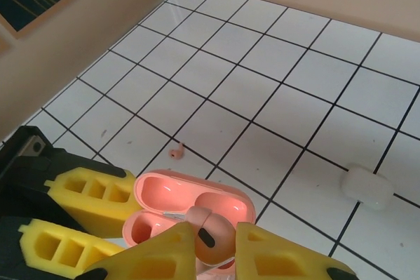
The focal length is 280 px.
Distance from the fingertips to the pink earbud at 213,233: 0.3 inches.
Distance from the fingertips to the shut white case at 367,187: 13.6 inches.
